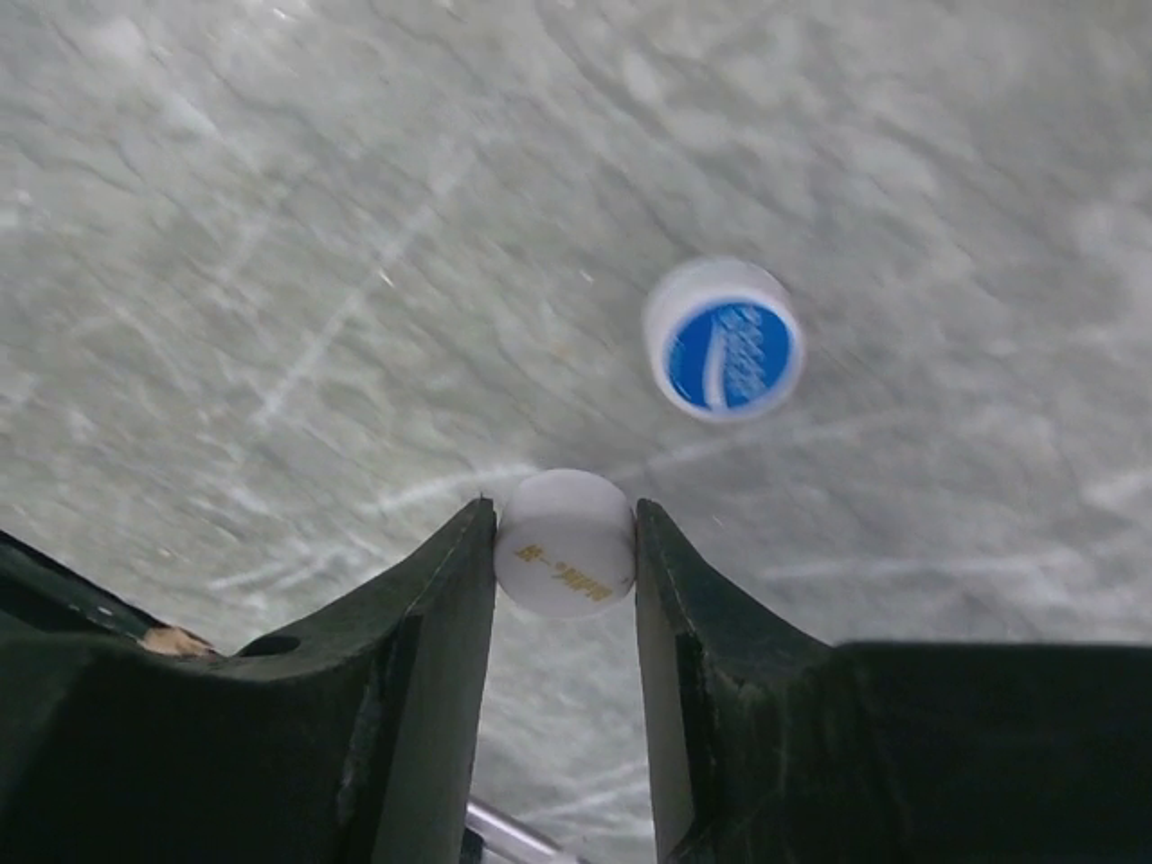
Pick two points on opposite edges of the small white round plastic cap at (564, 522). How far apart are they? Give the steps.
Real size ≈ 3.2 cm
Edges: (564, 468), (564, 618)
Apparent size = 618 − 468 = 150 px
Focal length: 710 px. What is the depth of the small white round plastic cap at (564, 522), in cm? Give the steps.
Distance from the camera = focal length × real size / apparent size = 710 × 3.2 / 150 = 15.1 cm
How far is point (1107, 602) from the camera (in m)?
0.193
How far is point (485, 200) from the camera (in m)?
0.136
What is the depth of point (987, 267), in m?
0.142
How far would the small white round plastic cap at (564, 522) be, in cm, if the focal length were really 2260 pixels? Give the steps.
Distance from the camera = focal length × real size / apparent size = 2260 × 3.2 / 150 = 48.2 cm
